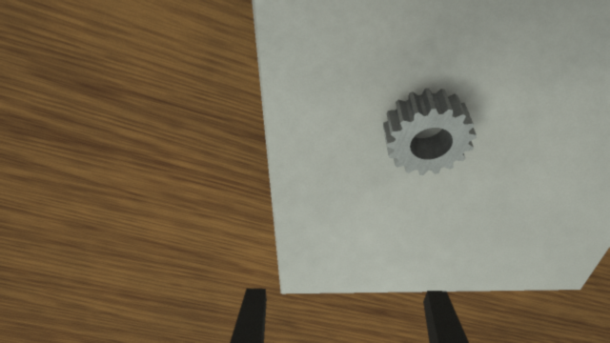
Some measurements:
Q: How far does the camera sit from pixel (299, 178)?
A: 17.6 cm
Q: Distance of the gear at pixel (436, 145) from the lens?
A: 15.8 cm
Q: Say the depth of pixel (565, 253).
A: 20.8 cm
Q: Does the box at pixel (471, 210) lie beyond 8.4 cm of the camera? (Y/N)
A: Y
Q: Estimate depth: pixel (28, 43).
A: 19.6 cm
